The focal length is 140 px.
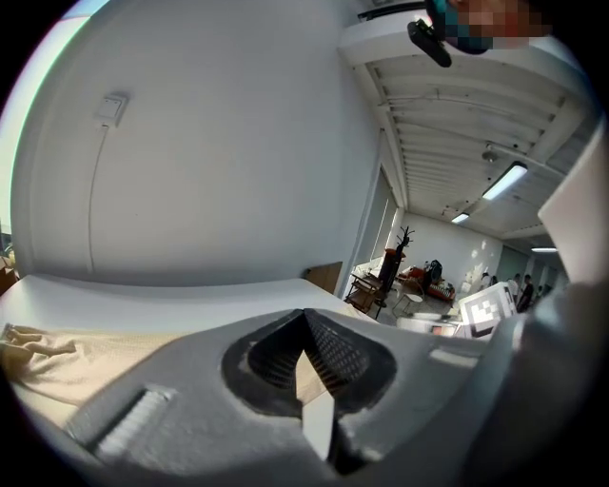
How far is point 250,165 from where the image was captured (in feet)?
1.727

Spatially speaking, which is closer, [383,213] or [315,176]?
[315,176]

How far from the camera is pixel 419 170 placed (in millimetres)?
2236

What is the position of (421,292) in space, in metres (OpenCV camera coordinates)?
(3.969, 1.778, 3.895)

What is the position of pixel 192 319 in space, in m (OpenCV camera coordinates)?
(-0.277, 0.198, 0.279)

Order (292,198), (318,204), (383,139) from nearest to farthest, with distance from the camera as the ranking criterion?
1. (292,198)
2. (318,204)
3. (383,139)

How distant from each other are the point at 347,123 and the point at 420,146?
1678 millimetres

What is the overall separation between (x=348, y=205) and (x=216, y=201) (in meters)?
1.078

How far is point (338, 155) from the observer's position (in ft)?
3.050

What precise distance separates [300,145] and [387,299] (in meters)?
3.880

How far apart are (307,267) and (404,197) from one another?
12.677 feet

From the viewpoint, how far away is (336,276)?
4.626 ft

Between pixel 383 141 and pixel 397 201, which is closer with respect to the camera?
pixel 383 141

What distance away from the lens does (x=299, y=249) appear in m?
0.896

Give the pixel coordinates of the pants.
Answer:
[57,357]

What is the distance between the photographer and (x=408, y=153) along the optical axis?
6.259ft

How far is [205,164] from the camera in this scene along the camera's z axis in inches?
15.88

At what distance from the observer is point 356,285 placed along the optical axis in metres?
1.797
